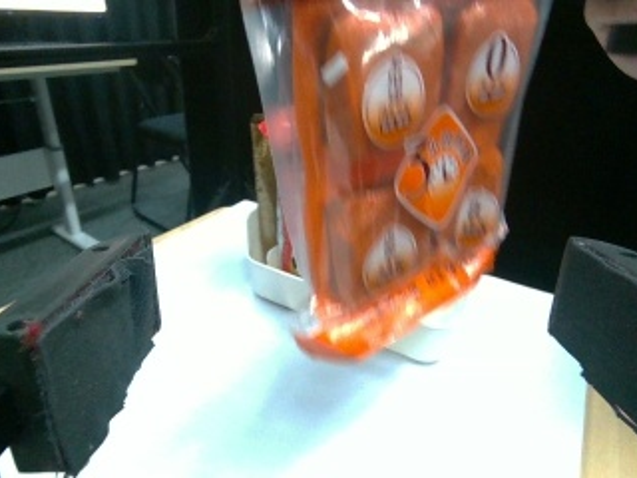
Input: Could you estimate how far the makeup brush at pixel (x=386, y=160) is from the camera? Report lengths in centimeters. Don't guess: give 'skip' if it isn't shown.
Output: skip
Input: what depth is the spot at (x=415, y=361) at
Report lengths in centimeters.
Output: 40.2 cm
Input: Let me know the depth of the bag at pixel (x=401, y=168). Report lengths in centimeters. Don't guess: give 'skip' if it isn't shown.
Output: 20.4 cm
